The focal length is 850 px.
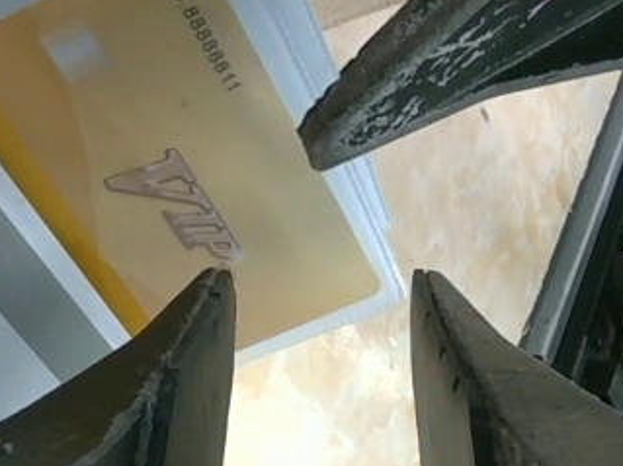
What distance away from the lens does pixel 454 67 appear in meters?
0.109

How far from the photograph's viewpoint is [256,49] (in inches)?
5.73

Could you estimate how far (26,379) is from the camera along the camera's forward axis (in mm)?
166

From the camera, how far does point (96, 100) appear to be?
0.484ft

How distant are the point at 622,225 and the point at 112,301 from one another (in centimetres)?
30.5

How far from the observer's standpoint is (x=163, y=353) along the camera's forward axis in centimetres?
10.3

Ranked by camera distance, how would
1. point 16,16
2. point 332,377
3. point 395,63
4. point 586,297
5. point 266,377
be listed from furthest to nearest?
point 586,297
point 332,377
point 266,377
point 16,16
point 395,63

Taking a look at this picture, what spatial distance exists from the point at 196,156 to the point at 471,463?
0.088 m

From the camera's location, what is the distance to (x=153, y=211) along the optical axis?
0.162 m

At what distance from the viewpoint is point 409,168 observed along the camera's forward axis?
0.914ft

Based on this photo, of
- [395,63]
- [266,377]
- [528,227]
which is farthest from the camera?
[528,227]

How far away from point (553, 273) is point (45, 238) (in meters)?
0.264

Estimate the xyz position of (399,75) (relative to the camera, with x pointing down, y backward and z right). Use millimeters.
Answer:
(-19, -102, 11)

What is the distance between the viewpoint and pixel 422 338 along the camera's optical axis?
126 millimetres

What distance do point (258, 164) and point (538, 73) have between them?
5.8cm

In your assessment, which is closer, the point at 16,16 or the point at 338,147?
the point at 338,147

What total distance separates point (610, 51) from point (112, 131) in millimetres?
85

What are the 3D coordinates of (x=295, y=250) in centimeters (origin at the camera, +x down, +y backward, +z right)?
(0.3, -17.0, -0.3)

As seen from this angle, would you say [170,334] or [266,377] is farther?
[266,377]

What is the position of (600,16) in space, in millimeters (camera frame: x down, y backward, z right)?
(-31, -120, 42)

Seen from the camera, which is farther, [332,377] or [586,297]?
[586,297]

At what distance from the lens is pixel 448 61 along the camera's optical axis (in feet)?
0.349

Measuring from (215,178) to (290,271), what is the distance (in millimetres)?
27
